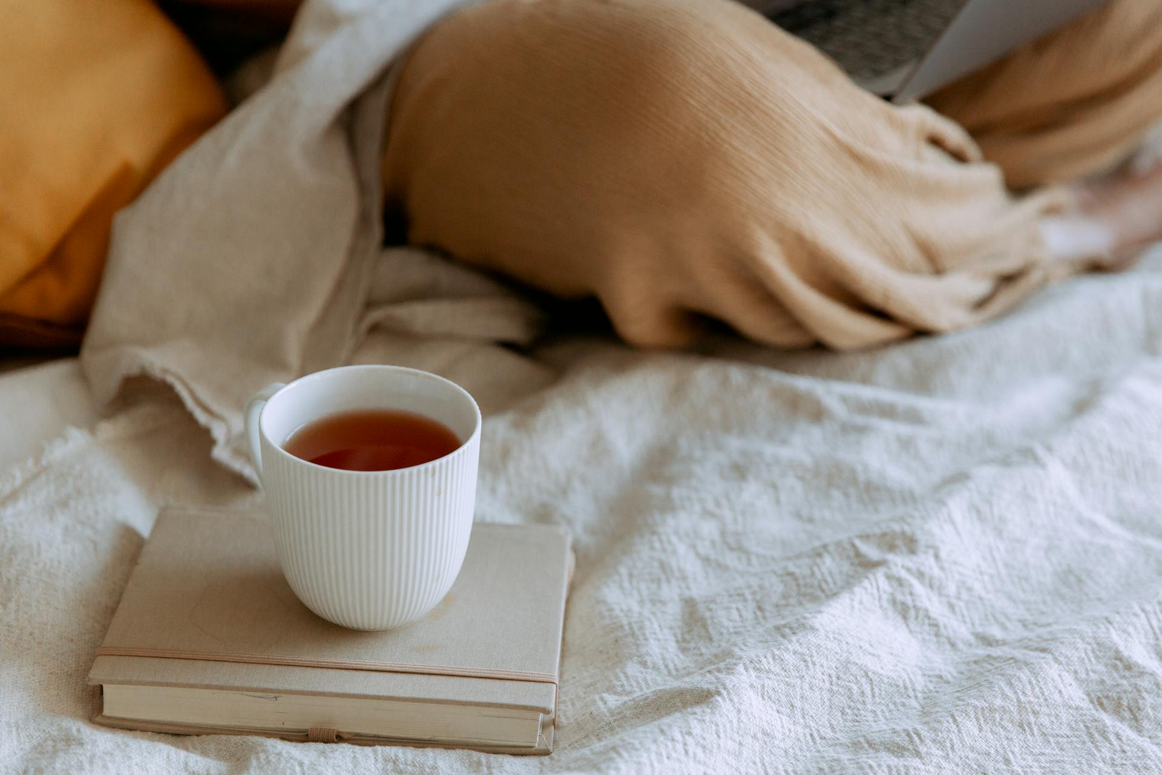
pixel (123,8) depth from viewpoint = 80 cm
the mug rim near (370,369) camera distance = 64 cm
the amber tea in mug near (371,439) range from camera = 63 cm
estimated depth of the elastic band closure on book near (334,663) = 61 cm
the mug rim near (370,369) → the elastic band closure on book near (334,663) length = 12 cm
